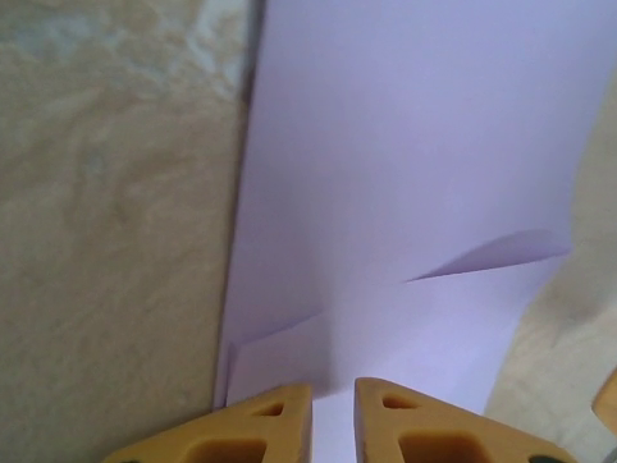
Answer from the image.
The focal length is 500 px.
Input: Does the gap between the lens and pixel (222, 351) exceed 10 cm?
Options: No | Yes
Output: No
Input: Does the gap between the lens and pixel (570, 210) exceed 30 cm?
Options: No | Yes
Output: No
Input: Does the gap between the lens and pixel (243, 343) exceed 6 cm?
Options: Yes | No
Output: Yes
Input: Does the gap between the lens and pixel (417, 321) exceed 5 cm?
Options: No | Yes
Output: Yes
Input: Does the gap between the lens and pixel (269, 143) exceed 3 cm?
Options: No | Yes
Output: Yes
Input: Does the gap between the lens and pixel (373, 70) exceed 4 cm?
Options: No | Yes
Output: Yes
